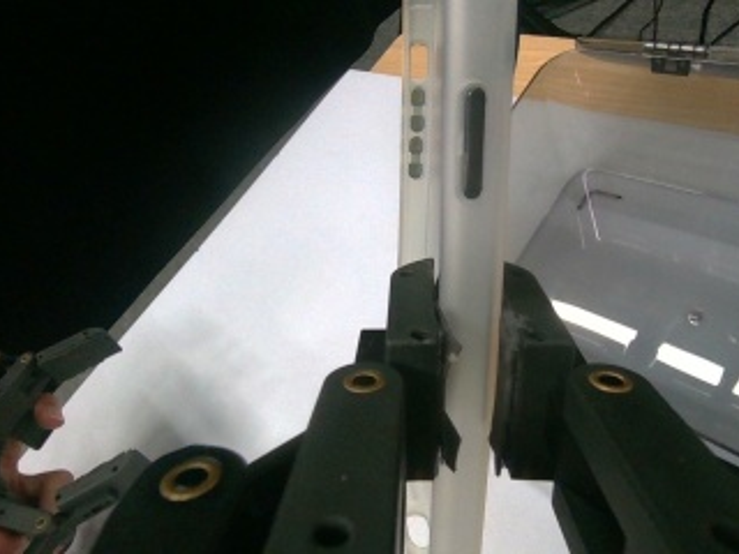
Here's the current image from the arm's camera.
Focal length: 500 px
Q1. How far back from the lens is the frosted whitish case at pixel (463, 174)? Report lengths in mm.
A1. 73

Q2. Is the spot at (178, 409) nearer to the point the photo was taken from than the spot at (483, 192)?
A2. no

Q3. From this vantage point, how far off is the spot at (661, 435)? Report lengths in mm.
A3. 58

Q4. Measured from the camera, is the spot at (340, 312) farther than the spot at (488, 238)?
A4. yes

Q5. I'd like to know which is nearer the camera: the spot at (250, 416) or the spot at (717, 292).
A5. spot at (717, 292)

Q6. The frosted whitish case at pixel (463, 174) to the spot at (488, 238), how far? Report lengths in mm.
A6. 11

